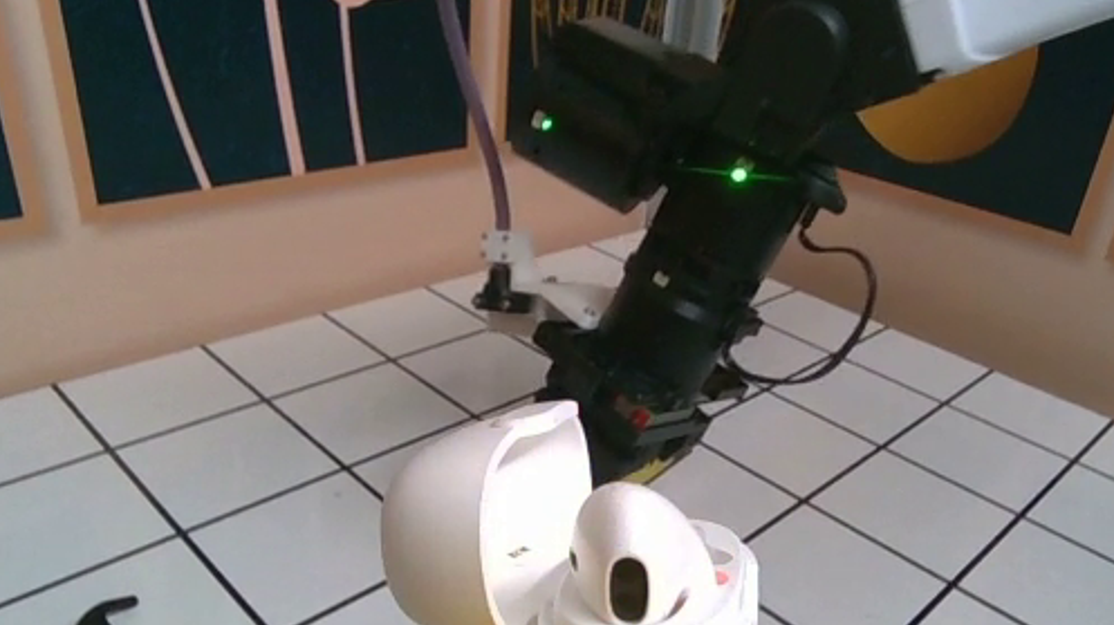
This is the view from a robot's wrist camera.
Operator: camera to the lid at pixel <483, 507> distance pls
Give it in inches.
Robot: About 3.2 inches.
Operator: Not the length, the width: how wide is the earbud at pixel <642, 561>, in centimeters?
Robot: 1.2 centimeters wide.
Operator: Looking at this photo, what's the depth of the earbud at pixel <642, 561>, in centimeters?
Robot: Roughly 8.1 centimeters.
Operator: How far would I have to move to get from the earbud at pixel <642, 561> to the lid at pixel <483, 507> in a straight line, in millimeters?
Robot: Roughly 15 millimeters in a straight line.
